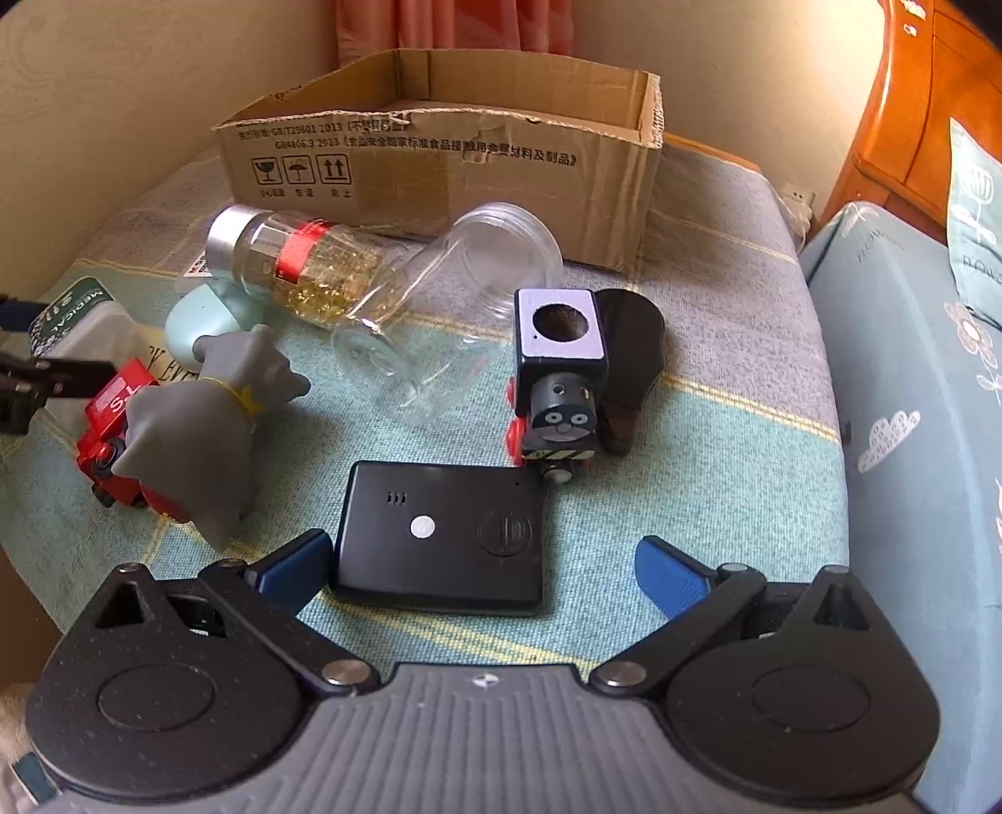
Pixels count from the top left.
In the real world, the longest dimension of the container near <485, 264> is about 102 mm.
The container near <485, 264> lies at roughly 193 mm from the camera.
